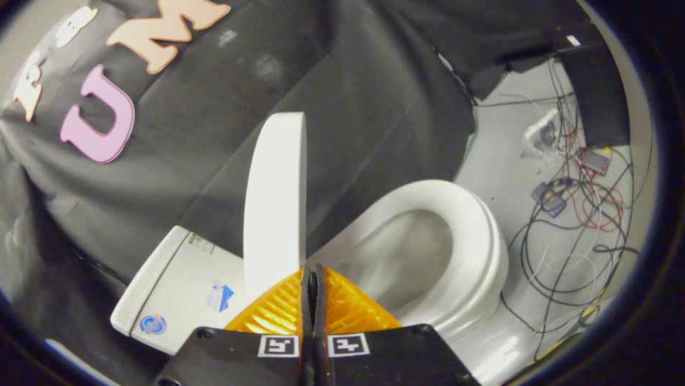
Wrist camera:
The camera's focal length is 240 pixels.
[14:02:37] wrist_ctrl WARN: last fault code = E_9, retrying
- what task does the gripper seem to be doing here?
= Raising or lowering a toilet seat
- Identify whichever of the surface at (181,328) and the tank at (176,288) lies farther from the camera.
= tank at (176,288)
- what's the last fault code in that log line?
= The last fault code is E_9.
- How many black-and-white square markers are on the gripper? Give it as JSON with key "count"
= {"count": 2}
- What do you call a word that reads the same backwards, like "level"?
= A palindrome
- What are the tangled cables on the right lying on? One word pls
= Floor
